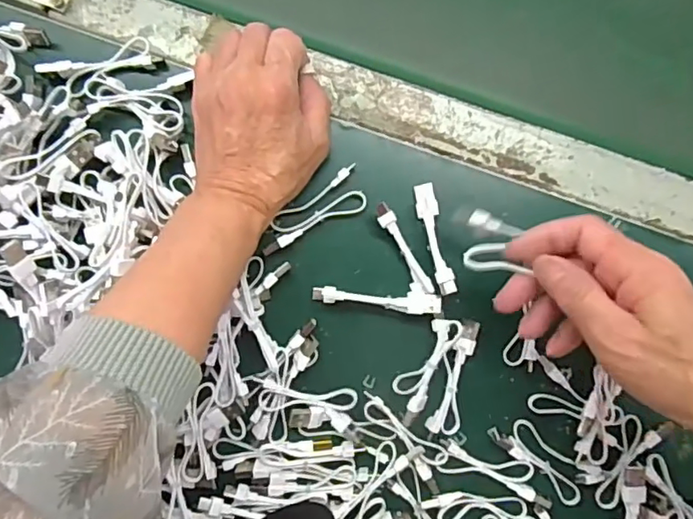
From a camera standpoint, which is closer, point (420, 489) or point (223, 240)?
point (223, 240)

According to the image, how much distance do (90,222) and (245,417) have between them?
0.519ft

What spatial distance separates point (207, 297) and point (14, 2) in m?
0.265

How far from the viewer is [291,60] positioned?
0.348 meters

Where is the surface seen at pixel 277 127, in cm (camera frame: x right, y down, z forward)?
(-4.1, -8.0, 34.4)

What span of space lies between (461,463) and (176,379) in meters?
0.213

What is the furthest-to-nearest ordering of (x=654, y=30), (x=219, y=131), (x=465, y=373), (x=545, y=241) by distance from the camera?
(x=654, y=30)
(x=465, y=373)
(x=219, y=131)
(x=545, y=241)

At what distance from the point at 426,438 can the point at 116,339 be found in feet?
0.709

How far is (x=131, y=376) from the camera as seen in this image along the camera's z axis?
239 mm

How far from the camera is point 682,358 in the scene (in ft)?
0.835

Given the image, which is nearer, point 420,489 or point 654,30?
point 420,489

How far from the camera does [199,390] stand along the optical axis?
36.0 centimetres

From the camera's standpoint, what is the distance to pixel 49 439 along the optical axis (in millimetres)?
207

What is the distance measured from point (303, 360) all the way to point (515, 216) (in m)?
0.174

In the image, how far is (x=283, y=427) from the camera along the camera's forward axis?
0.379m

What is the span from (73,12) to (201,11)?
8.8cm

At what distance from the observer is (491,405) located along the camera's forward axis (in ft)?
1.257

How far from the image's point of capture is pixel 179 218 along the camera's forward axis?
0.327 meters

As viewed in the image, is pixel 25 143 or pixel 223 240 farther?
pixel 25 143

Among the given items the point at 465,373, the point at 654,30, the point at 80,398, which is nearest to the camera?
the point at 80,398

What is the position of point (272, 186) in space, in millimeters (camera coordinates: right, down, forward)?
(-46, -45, 351)

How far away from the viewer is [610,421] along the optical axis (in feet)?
1.226

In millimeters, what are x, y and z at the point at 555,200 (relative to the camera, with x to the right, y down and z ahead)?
(144, -41, 392)
